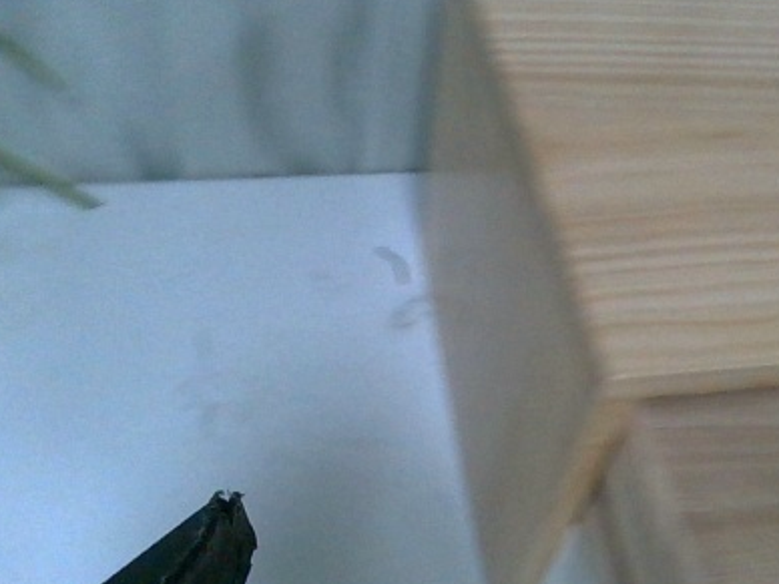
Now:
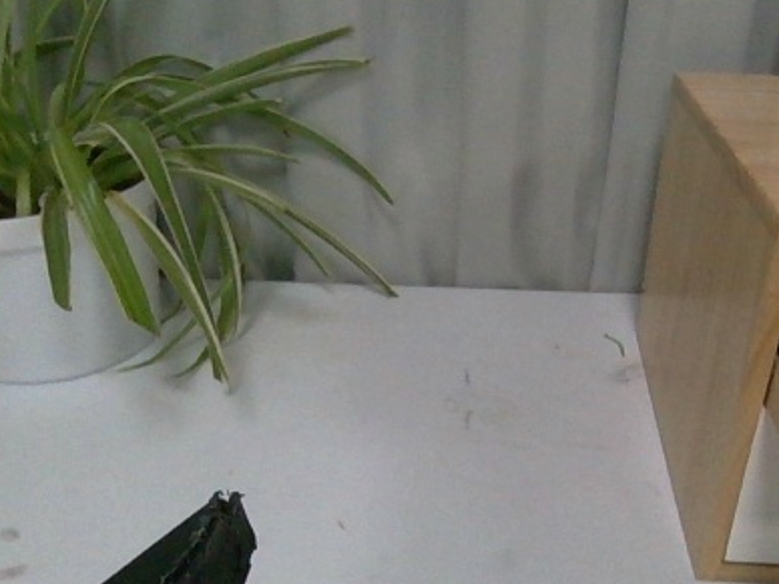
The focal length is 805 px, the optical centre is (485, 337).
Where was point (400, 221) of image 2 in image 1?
[81, 105]
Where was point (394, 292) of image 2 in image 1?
[93, 198]
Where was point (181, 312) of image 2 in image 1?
out of view
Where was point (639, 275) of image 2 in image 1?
[422, 151]
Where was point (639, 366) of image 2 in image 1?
[425, 299]
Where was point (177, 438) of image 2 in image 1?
out of view
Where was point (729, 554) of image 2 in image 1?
out of view
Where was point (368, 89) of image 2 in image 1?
out of view
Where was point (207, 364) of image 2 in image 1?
out of view
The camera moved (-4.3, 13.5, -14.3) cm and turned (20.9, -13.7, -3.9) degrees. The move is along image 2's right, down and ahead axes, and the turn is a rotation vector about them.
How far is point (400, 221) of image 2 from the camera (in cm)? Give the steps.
Match in image 1: (81, 105)
Lens distortion: small
With the camera's turn undone = (81, 105) rotated by (-20.9, 13.7, 3.9) degrees = (317, 395)
Shift in y = 395 - 221 = 174 px
Pixels from centre = 395 - 337 = 58 px
Depth = (focal length × move down - pixels from centre × move ahead) / shift = (805 × 13.5 - 58 × (-14.3)) / 174 = (10867.5 - (-829.4)) / 174 = 11696.9 / 174 = 67.2 cm
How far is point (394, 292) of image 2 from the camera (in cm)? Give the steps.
Match in image 1: (93, 198)
Lens distortion: small
With the camera's turn undone = (93, 198) rotated by (-20.9, 13.7, 3.9) degrees = (311, 477)
Shift in y = 477 - 292 = 185 px
Pixels from centre = 477 - 337 = 140 px
Depth = (focal length × move down - pixels from centre × move ahead) / shift = (805 × 13.5 - 140 × (-14.3)) / 185 = (10867.5 - (-2002)) / 185 = 12869.5 / 185 = 69.6 cm
